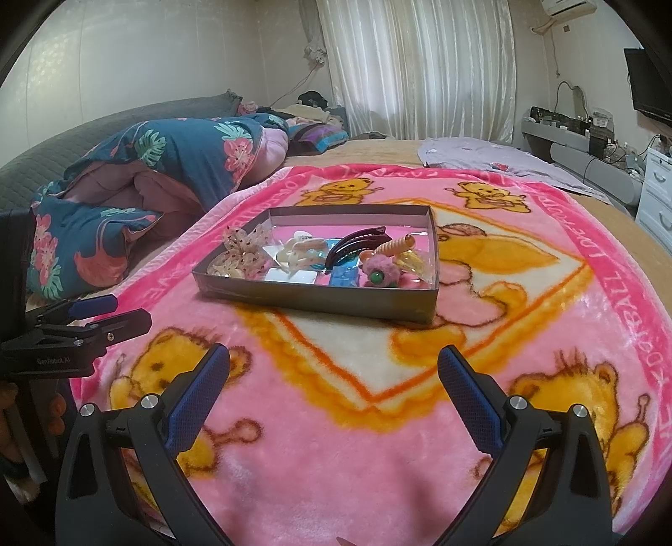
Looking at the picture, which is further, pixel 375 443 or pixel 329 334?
pixel 329 334

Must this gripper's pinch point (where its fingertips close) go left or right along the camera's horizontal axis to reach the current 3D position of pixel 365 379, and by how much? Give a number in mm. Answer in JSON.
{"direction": "right", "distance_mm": 24}

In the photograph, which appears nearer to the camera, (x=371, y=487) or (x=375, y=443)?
(x=371, y=487)

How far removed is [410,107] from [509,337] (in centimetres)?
274.1

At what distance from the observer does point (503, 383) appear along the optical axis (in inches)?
6.45

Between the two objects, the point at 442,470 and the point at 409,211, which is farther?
the point at 409,211

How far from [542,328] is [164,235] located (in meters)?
0.82

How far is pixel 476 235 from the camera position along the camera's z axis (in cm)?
37.2

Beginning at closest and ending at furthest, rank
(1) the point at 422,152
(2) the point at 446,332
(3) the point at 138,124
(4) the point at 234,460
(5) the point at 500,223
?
(4) the point at 234,460, (2) the point at 446,332, (5) the point at 500,223, (3) the point at 138,124, (1) the point at 422,152

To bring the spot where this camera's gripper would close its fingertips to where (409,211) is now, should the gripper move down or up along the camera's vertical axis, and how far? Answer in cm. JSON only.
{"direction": "up", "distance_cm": 14.4}

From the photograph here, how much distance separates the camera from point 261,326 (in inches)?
10.28

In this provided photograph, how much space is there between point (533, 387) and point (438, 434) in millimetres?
95

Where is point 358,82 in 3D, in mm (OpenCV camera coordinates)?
(266, -2060, 2158)

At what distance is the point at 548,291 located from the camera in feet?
0.78

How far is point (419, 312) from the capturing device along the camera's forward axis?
0.24 meters

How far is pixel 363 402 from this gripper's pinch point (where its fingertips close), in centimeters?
7.7

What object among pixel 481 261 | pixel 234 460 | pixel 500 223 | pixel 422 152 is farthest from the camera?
pixel 422 152

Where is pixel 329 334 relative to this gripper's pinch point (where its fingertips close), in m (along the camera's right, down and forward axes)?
(-0.004, 0.020, 0.114)

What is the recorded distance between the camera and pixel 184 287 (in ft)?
1.15

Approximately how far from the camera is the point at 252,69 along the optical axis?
6.718ft

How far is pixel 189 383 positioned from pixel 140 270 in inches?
18.58

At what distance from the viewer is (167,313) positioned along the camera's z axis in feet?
0.98

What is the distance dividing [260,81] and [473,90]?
7.611 ft

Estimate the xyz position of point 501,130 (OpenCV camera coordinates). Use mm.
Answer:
(1811, -1573, 2007)

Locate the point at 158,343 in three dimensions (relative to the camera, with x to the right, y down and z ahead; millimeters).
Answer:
(-207, 80, 246)

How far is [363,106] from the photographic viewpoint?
2.33m

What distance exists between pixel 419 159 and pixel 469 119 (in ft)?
6.47
